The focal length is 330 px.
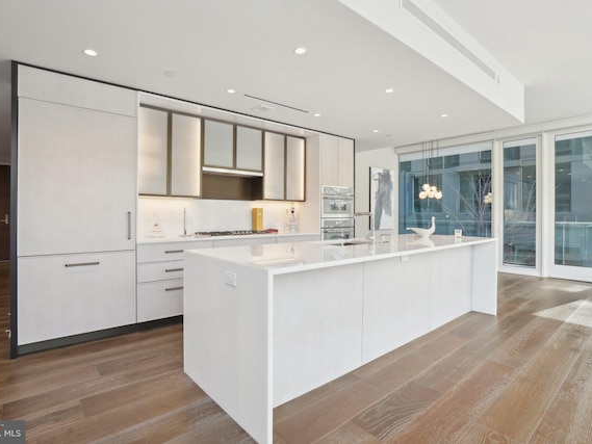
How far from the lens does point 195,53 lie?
2.74m

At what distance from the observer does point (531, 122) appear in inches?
237

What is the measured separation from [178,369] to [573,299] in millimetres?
5093

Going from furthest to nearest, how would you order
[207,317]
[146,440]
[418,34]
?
1. [418,34]
2. [207,317]
3. [146,440]

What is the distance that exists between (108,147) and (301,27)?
7.10 ft

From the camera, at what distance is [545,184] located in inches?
239

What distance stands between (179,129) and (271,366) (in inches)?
127

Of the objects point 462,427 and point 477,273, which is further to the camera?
point 477,273

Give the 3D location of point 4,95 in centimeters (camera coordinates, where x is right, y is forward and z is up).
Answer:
(-341, 380, 149)

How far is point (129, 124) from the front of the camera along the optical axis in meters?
3.36

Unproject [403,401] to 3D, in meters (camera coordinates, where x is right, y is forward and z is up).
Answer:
(0.67, 2.12, -1.13)

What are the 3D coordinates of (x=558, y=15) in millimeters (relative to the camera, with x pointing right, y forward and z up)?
(2159, 2820, 1708)

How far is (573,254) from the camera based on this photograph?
5.93 meters

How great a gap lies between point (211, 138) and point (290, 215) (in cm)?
192

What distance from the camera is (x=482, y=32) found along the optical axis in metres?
3.11

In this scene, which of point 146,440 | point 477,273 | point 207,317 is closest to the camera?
point 146,440

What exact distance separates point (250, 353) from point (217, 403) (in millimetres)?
563

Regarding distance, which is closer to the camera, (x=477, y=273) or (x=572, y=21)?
(x=572, y=21)

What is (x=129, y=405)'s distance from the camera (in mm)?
2041

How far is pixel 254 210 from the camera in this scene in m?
5.10

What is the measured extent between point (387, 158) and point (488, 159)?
81.7 inches

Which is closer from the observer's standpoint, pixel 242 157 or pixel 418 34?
pixel 418 34

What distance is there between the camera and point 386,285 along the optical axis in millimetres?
2798
